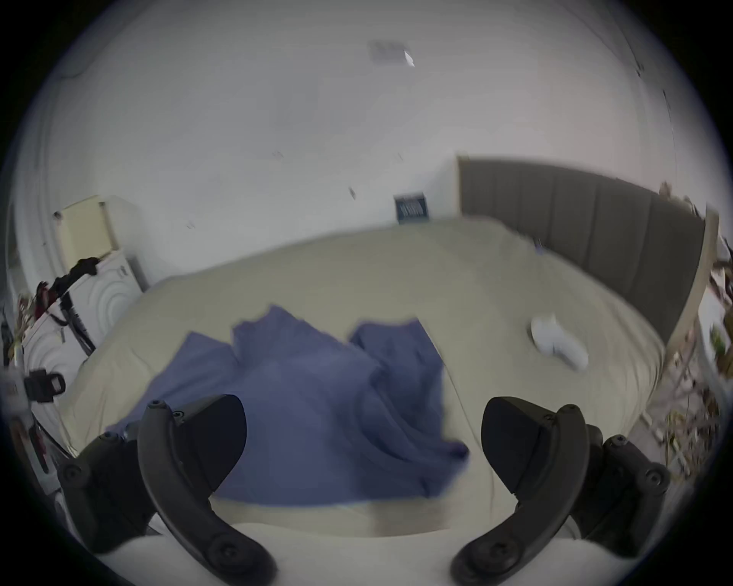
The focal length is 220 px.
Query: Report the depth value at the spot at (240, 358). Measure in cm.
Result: 39.1 cm.
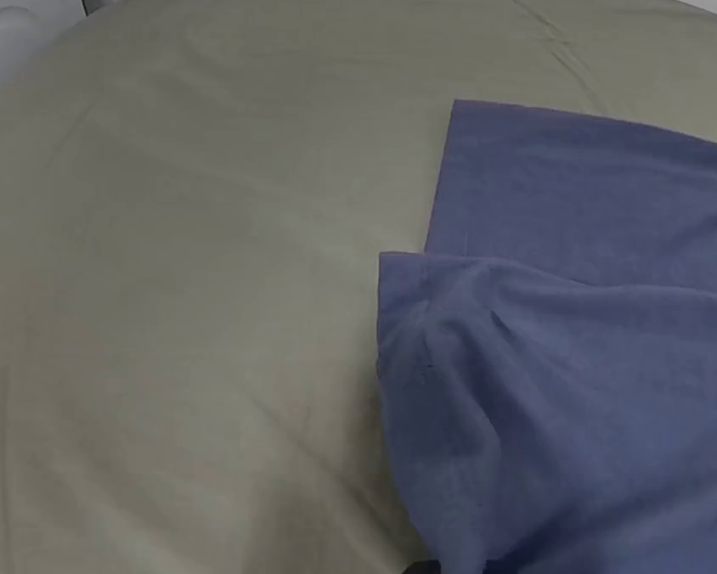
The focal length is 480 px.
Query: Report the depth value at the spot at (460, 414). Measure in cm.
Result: 15.2 cm.
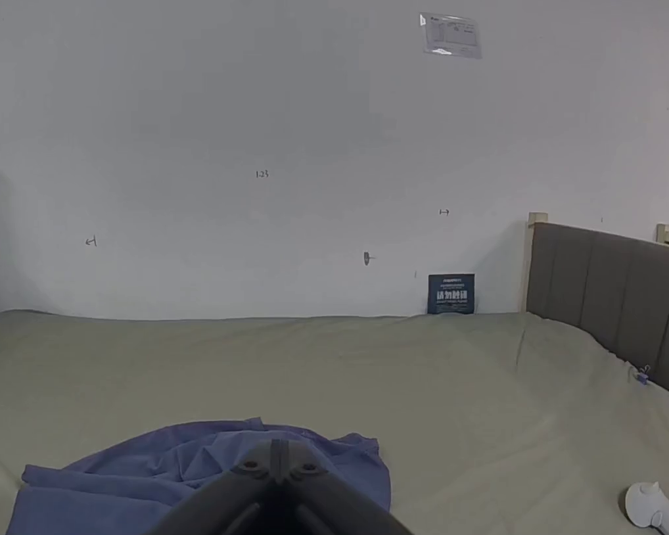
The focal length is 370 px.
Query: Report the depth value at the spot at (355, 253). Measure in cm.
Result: 122.8 cm.
